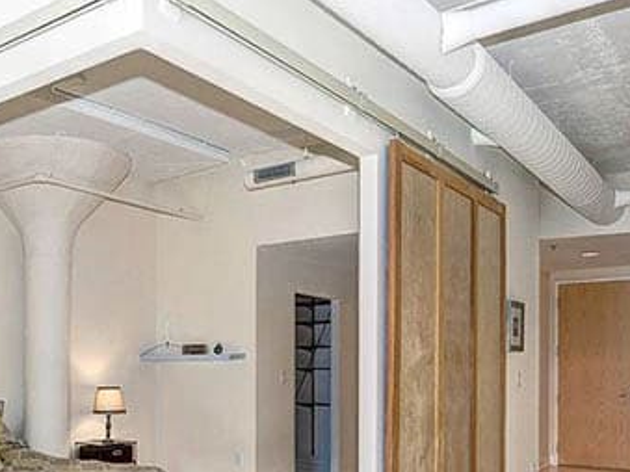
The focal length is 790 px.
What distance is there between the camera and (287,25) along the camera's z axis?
150 inches

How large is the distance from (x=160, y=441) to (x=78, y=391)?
1.16m

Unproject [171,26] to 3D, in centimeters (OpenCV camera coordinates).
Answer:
(-55, -78, 301)

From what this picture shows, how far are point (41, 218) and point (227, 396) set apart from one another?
8.17 feet

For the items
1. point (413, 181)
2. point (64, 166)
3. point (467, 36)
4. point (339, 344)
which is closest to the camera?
point (467, 36)

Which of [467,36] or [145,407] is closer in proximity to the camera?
[467,36]

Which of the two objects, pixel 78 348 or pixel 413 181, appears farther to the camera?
pixel 78 348

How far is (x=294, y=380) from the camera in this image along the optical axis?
8351 mm

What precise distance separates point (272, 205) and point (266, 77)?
3964 mm

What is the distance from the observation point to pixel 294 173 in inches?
271

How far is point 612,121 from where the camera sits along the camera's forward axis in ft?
21.9

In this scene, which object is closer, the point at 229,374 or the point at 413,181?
the point at 413,181

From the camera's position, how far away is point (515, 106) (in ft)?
16.5

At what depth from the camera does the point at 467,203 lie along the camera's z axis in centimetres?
578

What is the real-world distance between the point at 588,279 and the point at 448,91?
24.5 ft

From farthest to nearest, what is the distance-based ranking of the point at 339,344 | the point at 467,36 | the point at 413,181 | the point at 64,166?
the point at 339,344, the point at 64,166, the point at 413,181, the point at 467,36

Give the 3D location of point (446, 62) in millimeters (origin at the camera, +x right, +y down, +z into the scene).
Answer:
(599, -821, 4129)

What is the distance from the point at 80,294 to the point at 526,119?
4279mm

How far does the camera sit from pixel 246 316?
298 inches

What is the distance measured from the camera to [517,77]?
18.5 ft

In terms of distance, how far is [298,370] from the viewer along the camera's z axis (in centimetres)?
925

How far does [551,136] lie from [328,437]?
4.54 meters

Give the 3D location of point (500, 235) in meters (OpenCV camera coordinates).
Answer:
(1.37, 0.02, 6.48)
